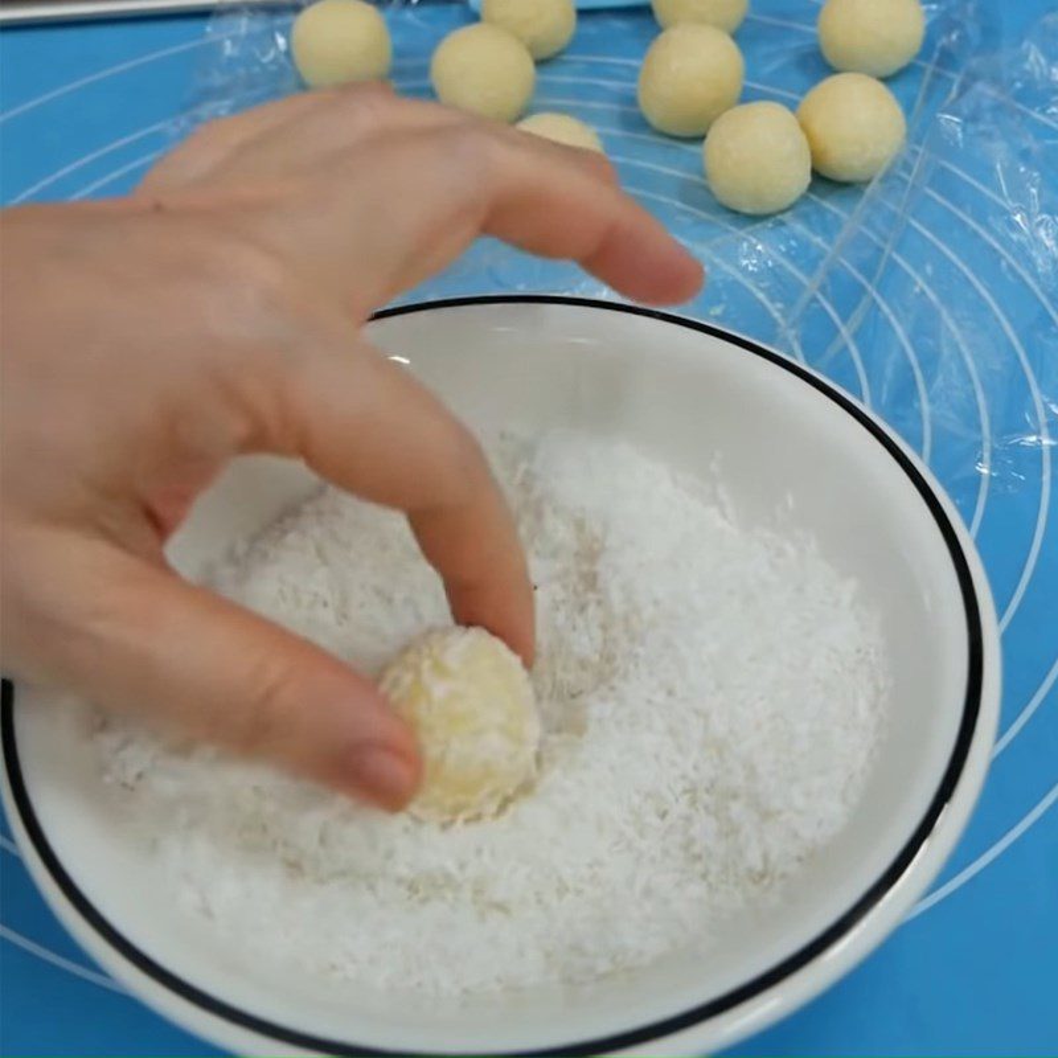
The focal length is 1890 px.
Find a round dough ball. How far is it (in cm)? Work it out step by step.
Position in the image: (466, 721)
Opposite edges: (447, 628), (484, 815)
Span in pixels = sqrt((484 - 447)^2 + (815 - 628)^2) = 191 px
Actual span: about 3.1 cm
Distance = focal length * actual span / span in pixels = 1890 * 3.1 / 191 = 30.7 cm
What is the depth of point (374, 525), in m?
0.360
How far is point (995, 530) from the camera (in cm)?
39.1
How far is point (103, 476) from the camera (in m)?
0.266
